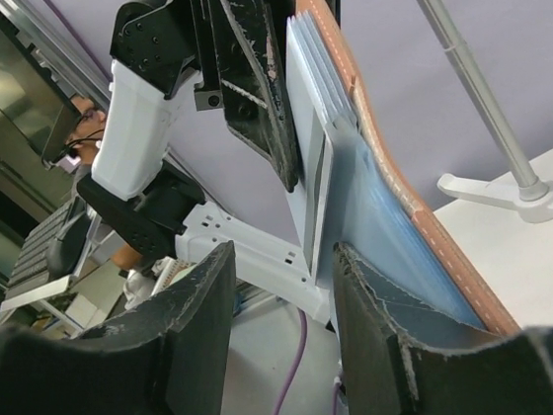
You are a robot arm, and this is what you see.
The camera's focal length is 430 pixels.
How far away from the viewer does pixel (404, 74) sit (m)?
Approximately 0.646 meters.
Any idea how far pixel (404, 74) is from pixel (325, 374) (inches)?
Approximately 18.2 inches.
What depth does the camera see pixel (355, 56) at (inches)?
It's 25.3 inches away.
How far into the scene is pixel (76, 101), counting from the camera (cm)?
It's roughly 62.9 centimeters from the lens.
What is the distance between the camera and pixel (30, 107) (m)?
Maybe 0.682 meters.
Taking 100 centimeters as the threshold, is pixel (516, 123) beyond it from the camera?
No
